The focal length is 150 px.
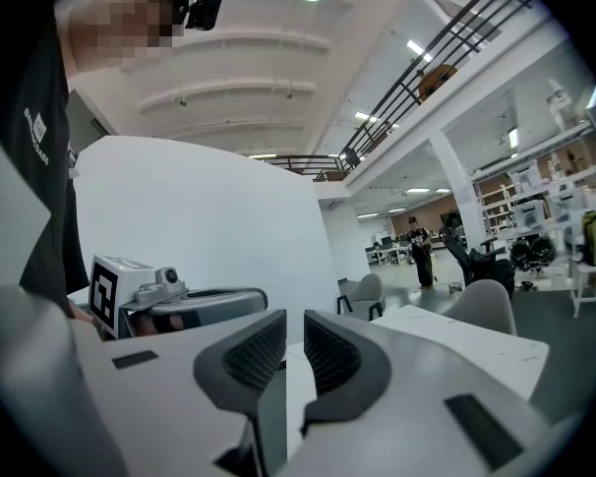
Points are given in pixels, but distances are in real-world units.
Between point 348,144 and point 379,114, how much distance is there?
1.146 m

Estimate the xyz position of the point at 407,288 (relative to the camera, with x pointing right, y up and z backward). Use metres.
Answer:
(2.550, -1.158, -2.903)

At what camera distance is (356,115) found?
4141mm

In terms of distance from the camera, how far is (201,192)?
4.614 feet

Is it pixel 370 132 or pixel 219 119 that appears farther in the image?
pixel 219 119

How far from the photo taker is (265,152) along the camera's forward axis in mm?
6094

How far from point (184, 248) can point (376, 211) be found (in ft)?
18.045

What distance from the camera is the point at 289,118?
4.574 metres

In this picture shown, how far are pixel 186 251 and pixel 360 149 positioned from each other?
14.371 feet

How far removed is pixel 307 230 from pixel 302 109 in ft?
16.741

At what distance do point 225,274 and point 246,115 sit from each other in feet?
17.883

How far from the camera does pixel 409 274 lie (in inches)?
142.88

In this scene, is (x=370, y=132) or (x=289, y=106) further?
(x=289, y=106)

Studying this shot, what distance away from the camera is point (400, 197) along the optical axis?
15.163 ft

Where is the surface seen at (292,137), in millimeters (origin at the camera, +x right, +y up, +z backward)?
(-220, 4299, -5600)

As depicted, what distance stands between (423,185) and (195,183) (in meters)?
5.727

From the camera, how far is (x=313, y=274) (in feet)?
5.110

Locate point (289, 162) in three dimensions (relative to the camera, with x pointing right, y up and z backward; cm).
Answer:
(-22.6, 207.9, -381.7)

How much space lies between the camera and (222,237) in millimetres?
1388

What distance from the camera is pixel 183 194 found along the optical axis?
52.99 inches

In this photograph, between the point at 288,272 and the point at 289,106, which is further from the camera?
the point at 289,106

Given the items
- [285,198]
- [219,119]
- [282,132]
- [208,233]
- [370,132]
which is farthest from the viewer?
[282,132]

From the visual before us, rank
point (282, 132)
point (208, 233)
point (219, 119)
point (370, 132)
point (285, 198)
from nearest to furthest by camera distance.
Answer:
point (208, 233), point (285, 198), point (370, 132), point (219, 119), point (282, 132)
